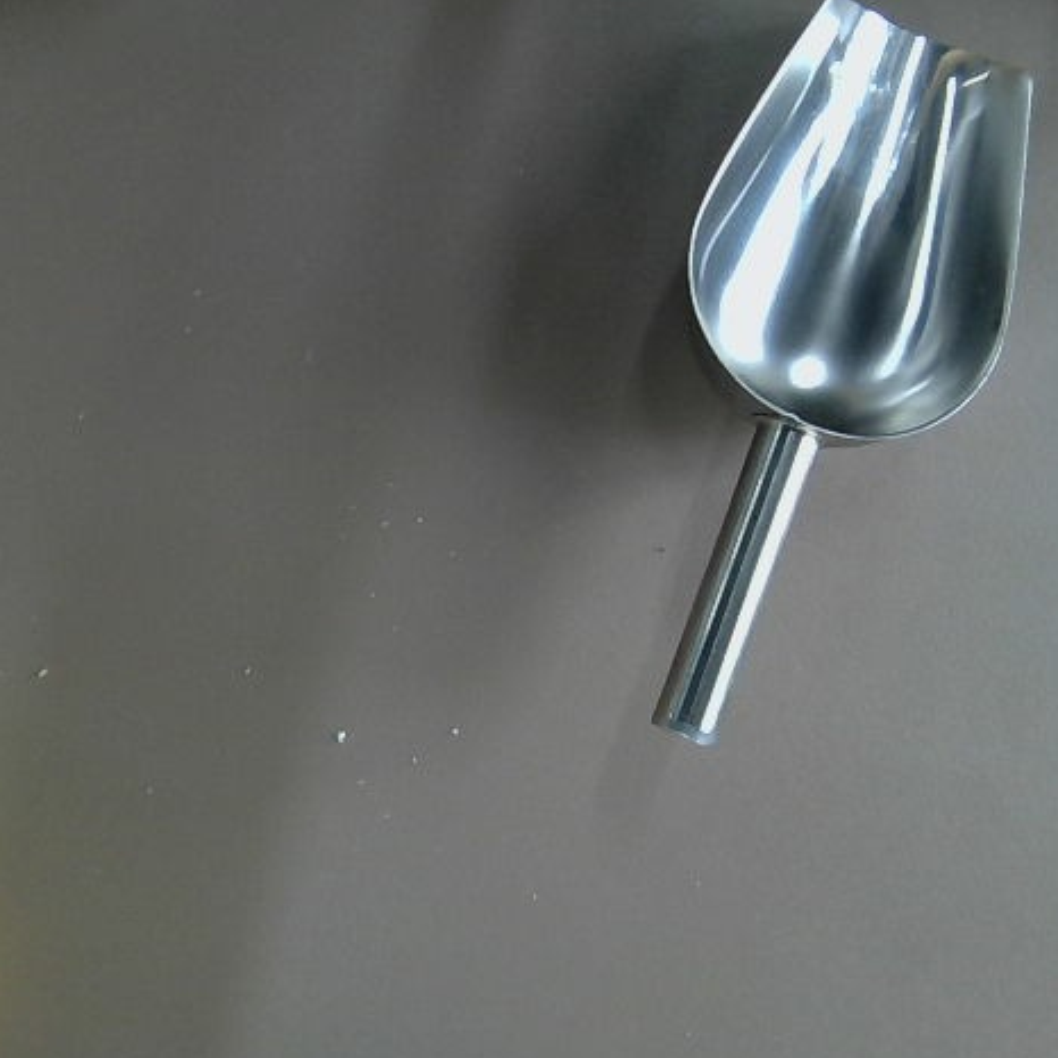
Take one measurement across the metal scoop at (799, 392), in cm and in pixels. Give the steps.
Actual span ~ 23.4 cm
Edges: (656, 721), (951, 47)
Apparent span = sqrt((951 - 656)**2 + (721 - 47)**2) = 736 px
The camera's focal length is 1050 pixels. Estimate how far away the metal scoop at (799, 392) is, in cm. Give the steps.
Distance = focal length * actual span / apparent span = 1050 * 23.4 / 736 = 33.4 cm
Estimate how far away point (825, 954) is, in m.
0.355
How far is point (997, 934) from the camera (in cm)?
35.8
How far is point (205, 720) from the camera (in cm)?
34.3
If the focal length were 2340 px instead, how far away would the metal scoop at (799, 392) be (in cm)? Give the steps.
Distance = focal length * actual span / apparent span = 2340 * 23.4 / 736 = 74.4 cm
